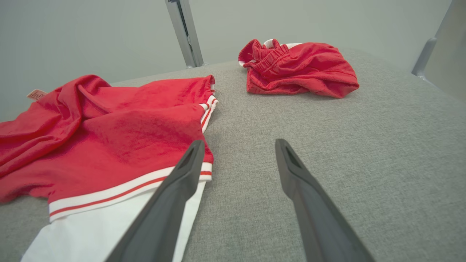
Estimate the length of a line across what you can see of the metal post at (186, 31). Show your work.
Real size ≈ 7.8 cm
Edges: (176, 35), (195, 29)
Apparent size = sqrt((195 - 176)^2 + (35 - 29)^2) = 20 px
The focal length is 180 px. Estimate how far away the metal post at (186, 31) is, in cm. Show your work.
Depth = focal length * real size / apparent size = 180 * 7.8 / 20 = 70.2 cm
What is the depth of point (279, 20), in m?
0.669
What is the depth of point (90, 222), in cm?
15.5
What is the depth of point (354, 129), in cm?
20.4
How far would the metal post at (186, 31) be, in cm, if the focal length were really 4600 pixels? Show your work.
Depth = focal length * real size / apparent size = 4600 * 7.8 / 20 = 1794.0 cm
